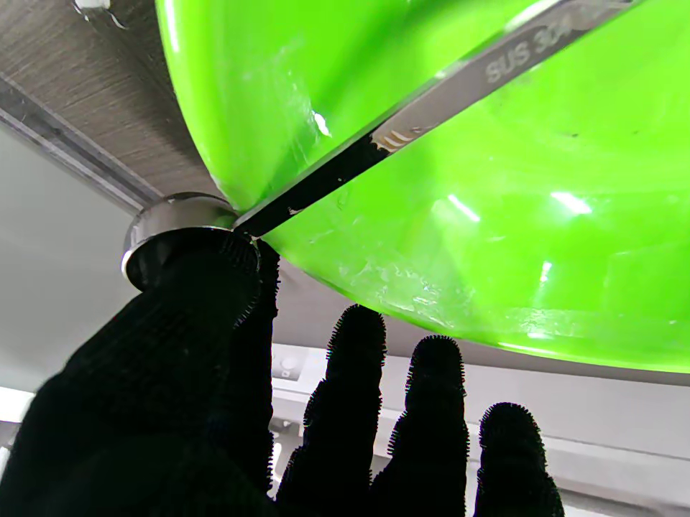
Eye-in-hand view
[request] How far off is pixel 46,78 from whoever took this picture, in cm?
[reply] About 13.8 cm.
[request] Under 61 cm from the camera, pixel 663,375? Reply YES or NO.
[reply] YES.
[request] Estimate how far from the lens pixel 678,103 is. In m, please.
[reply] About 0.109 m.
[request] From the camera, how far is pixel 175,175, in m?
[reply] About 0.183 m.
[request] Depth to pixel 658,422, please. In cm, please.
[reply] About 31.6 cm.
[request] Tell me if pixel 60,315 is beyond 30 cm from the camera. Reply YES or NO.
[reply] NO.
